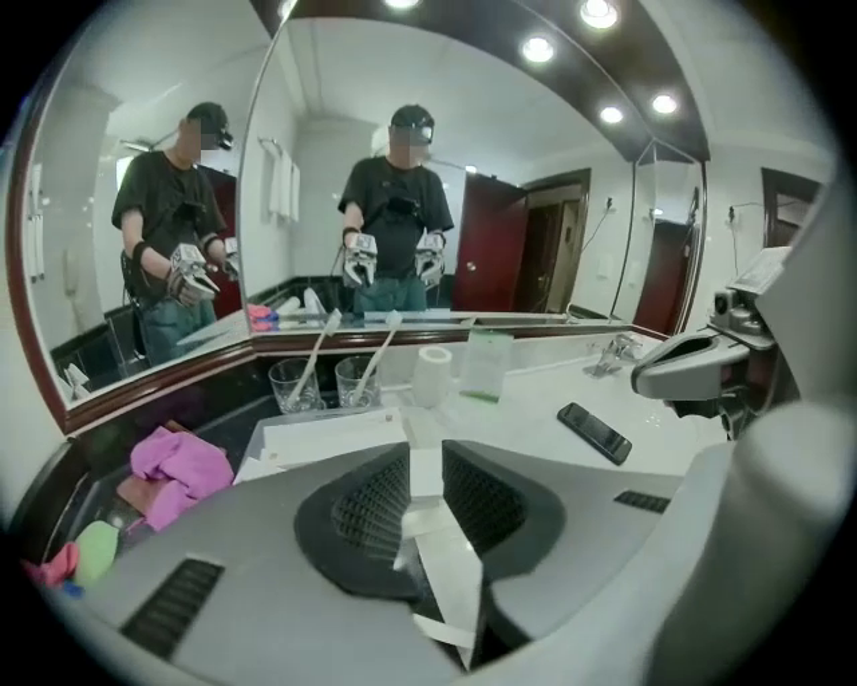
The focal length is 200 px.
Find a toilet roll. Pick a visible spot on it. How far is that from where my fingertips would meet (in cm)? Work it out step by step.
Where the fingertips would meet: at (437, 432), depth ≈ 11.0 cm
Toilet roll: at (431, 375), depth ≈ 36.7 cm
Ahead = object depth - fingertip depth = 36.7 - 11.0 = 25.7 cm
Right of the fingertips ≈ 0.7 cm
Down from the fingertips ≈ 1.4 cm
Distance = sqrt(ahead^2 + right^2 + down^2) = sqrt(25.7^2 + 0.7^2 + 1.4^2) = 25.7 cm
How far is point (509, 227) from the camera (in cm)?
176.7
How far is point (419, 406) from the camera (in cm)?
38.7
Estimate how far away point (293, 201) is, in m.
1.00
